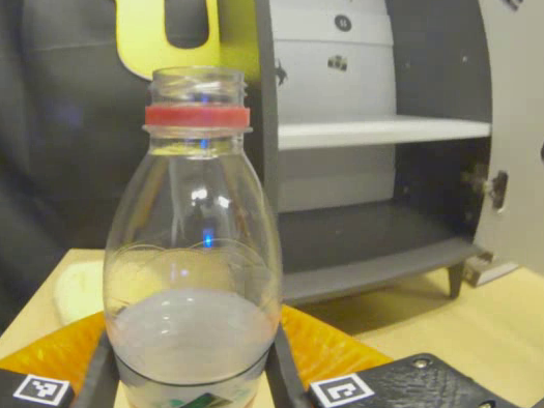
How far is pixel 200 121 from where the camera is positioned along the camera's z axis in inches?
3.18

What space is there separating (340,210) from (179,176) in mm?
605

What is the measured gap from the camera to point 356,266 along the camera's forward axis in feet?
1.49

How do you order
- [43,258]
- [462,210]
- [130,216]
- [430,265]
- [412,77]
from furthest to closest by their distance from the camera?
[43,258] → [412,77] → [462,210] → [430,265] → [130,216]

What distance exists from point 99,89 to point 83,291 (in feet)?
1.66

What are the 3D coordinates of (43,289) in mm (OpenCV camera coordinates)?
(-429, 217, 522)

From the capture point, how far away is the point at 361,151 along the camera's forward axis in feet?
2.20

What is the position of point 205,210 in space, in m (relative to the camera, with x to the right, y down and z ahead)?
(-0.017, 0.002, 0.086)

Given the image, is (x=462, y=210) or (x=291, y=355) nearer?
(x=291, y=355)

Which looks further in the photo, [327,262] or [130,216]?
[327,262]

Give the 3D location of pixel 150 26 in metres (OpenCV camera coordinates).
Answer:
(-0.266, -0.466, 0.623)

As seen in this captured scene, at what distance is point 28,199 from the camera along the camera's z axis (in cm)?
63.3

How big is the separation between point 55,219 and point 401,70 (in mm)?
893

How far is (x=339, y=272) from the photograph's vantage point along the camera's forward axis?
441mm

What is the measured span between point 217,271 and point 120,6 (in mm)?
811

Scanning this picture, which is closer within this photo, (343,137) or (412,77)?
(343,137)

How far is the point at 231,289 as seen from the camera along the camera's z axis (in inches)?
3.58

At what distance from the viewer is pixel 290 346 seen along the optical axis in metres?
0.11

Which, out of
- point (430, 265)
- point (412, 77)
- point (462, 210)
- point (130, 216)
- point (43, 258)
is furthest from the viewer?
point (43, 258)

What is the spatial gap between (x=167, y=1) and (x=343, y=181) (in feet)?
2.09

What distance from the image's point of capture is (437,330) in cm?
48.0

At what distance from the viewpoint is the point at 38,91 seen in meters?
0.57

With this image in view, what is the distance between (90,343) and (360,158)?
25.50 inches
